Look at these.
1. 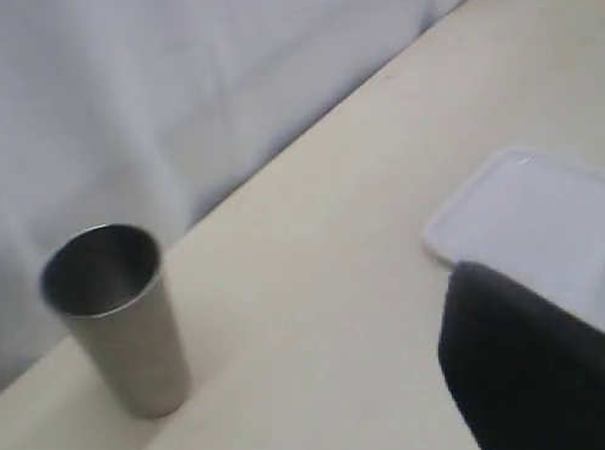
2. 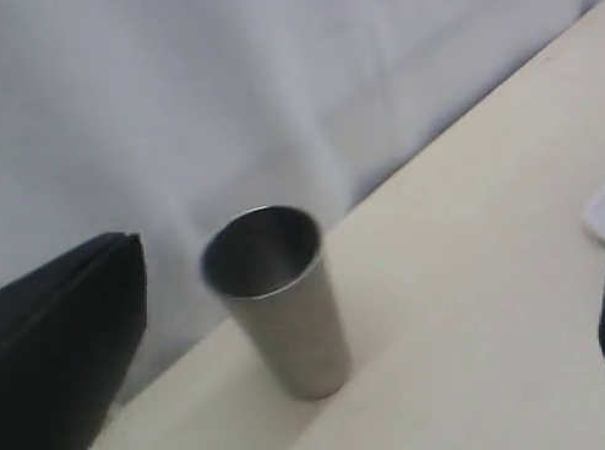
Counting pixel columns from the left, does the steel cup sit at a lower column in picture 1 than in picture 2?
Yes.
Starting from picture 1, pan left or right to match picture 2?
Left.
